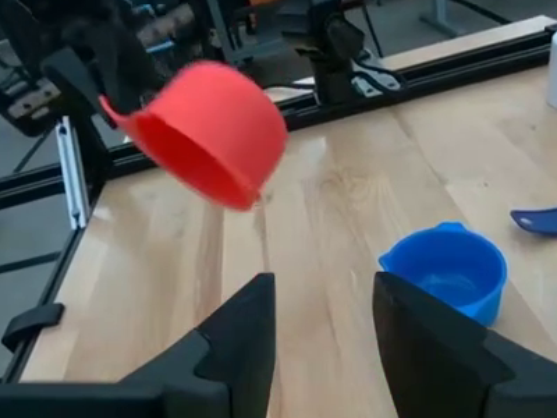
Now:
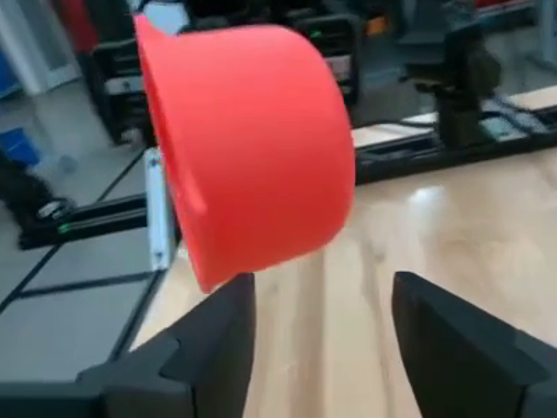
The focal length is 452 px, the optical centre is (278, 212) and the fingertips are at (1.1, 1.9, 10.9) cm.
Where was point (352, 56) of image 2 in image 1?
[241, 25]
